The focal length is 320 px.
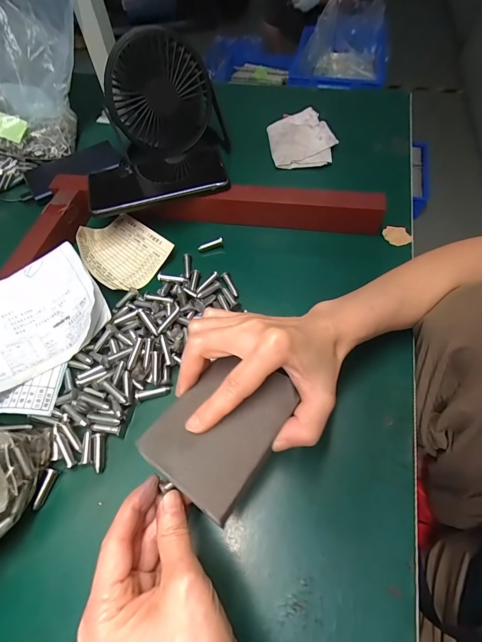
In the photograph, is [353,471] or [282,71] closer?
[353,471]

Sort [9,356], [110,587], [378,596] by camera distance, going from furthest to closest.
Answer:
1. [9,356]
2. [378,596]
3. [110,587]

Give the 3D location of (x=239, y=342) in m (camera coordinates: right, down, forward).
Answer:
(-0.001, 0.015, 0.214)

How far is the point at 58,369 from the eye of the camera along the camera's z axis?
303mm

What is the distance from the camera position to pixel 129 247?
38.6cm

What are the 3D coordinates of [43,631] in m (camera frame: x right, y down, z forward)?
(-0.138, 0.217, 0.225)

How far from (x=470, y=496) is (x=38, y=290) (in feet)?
1.496

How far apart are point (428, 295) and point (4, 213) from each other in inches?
21.40

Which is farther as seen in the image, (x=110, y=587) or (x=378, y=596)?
(x=378, y=596)

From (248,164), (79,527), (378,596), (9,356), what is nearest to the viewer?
(378,596)

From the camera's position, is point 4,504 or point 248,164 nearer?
point 4,504

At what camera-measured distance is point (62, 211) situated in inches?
14.68

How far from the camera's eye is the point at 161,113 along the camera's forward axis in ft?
1.442

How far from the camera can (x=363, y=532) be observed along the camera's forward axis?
0.235 meters

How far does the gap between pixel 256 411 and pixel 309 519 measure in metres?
0.100

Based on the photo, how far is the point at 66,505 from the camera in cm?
25.7

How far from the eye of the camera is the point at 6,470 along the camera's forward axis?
0.233 meters

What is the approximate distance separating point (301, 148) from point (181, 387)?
1.241ft

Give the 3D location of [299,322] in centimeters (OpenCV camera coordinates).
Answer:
(4.3, 0.1, 23.8)

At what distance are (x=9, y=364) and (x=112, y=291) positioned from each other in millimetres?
115

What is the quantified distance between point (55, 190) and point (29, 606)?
16.13 inches

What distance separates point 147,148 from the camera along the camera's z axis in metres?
0.423

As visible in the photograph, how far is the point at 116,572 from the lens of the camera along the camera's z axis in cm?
16.9
